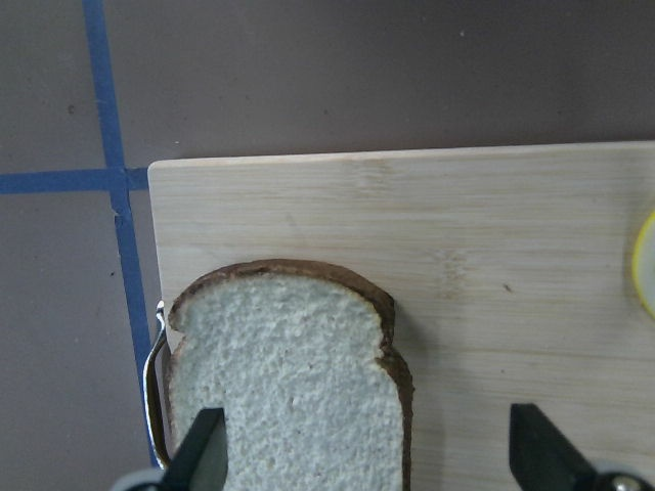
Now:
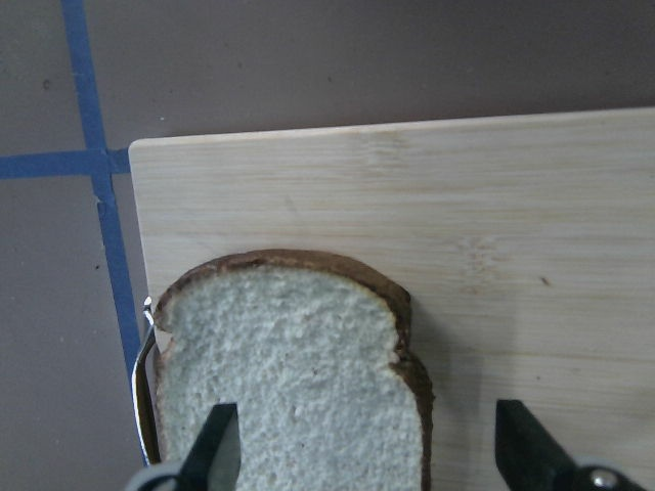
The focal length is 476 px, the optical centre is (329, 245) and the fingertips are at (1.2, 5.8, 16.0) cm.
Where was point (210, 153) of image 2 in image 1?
[221, 175]
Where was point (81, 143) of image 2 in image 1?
[101, 162]
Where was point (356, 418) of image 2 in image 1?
[346, 406]
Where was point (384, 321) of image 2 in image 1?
[371, 322]
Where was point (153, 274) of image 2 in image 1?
[166, 280]
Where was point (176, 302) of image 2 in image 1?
[189, 305]
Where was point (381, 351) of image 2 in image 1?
[368, 347]
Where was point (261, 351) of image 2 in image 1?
[264, 348]
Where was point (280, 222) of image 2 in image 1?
[282, 235]
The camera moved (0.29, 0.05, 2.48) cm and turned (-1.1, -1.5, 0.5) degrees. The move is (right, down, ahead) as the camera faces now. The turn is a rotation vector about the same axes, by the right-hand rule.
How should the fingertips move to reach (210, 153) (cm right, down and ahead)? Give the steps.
Same point in image 1: (221, 175)
Lens distortion: small
Corrected for the turn = (221, 175) rotated by (1.1, 1.5, -0.5) degrees = (233, 167)
Shift in x = 233 - 210 = 23 px
Pixels from centre = 233 - 329 = -96 px
Depth = (focal length * move right - pixels from centre * move ahead) / shift = (476 * 0.29 - (-96) * 2.48) / 23 = (138.04 - (-238.08)) / 23 = 376.12 / 23 = 16.4 cm
Right of the camera = (x - centre x) * depth / focal length = (210 - 329) * 16.4 / 476 = -4.1 cm
Down from the camera = (y - centre y) * depth / focal length = (153 - 245) * 16.4 / 476 = -3.2 cm
From the fingertips = (right, down, depth) - fingertips = (-4.1, -3.2, 16.4) - (1.2, 5.8, 16.0) = (-5.3, -9.0, 0.4) cm
Between the fingers? no
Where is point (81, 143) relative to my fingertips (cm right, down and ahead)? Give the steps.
Same point in image 1: (101, 162)
Lens distortion: small
Corrected for the turn = (101, 162) rotated by (1.1, 1.5, -0.5) degrees = (115, 156)
Shift in x = 115 - 81 = 34 px
Pixels from centre = 115 - 329 = -214 px
Depth = (focal length * move right - pixels from centre * move ahead) / shift = (476 * 0.29 - (-214) * 2.48) / 34 = (138.04 - (-530.72)) / 34 = 668.76 / 34 = 19.7 cm
Right of the camera = (x - centre x) * depth / focal length = (81 - 329) * 19.7 / 476 = -10.3 cm
Down from the camera = (y - centre y) * depth / focal length = (143 - 245) * 19.7 / 476 = -4.2 cm
From the fingertips = (right, down, depth) - fingertips = (-10.3, -4.2, 19.7) - (1.2, 5.8, 16.0) = (-11.5, -10.0, 3.7) cm
Between the fingers? no
